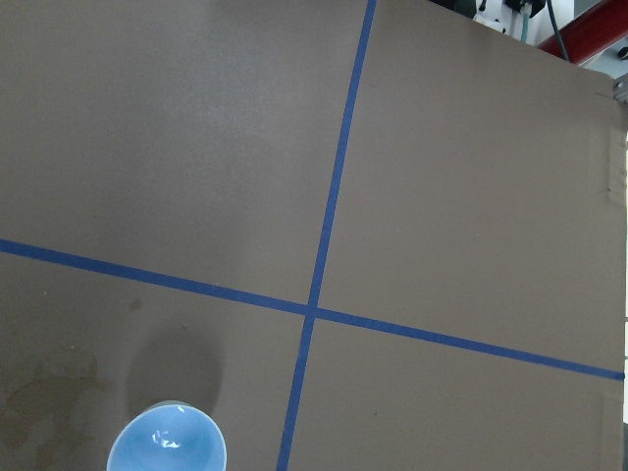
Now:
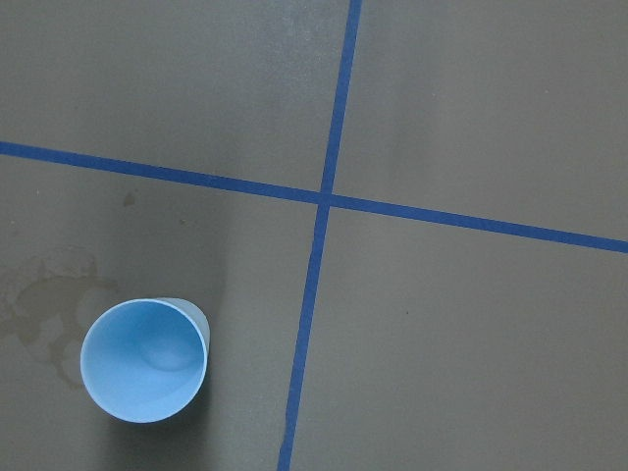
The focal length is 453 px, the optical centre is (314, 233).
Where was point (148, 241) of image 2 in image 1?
[150, 345]
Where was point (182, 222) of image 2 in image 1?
[183, 327]
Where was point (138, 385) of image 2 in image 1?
out of view
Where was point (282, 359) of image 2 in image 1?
[266, 460]
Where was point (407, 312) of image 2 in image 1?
[376, 414]
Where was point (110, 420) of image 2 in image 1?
out of view
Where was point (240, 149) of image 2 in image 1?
[242, 264]
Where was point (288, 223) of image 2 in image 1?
[279, 331]
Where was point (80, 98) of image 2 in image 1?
[100, 208]
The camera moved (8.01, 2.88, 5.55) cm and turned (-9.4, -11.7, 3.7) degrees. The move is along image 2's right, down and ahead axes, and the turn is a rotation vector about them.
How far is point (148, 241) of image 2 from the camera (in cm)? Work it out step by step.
Same point in image 1: (150, 345)
Lens distortion: small
Without the rotation = (150, 345) rotated by (9.4, 11.7, -3.7) degrees = (256, 272)
Shift in x = 256 − 148 = 108 px
Pixels from centre = 256 − 314 = -58 px
Depth = (focal length × move right − pixels from centre × move ahead) ÷ shift = (453 × 8.01 − (-58) × 5.55) ÷ 108 = (3628.53 − (-321.9)) ÷ 108 = 3950.43 ÷ 108 = 36.6 cm
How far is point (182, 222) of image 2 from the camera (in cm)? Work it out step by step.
Same point in image 1: (183, 327)
Lens distortion: small
Without the rotation = (183, 327) rotated by (9.4, 11.7, -3.7) degrees = (284, 254)
Shift in x = 284 − 182 = 102 px
Pixels from centre = 284 − 314 = -30 px
Depth = (focal length × move right − pixels from centre × move ahead) ÷ shift = (453 × 8.01 − (-30) × 5.55) ÷ 102 = (3628.53 − (-166.5)) ÷ 102 = 3795.03 ÷ 102 = 37.2 cm
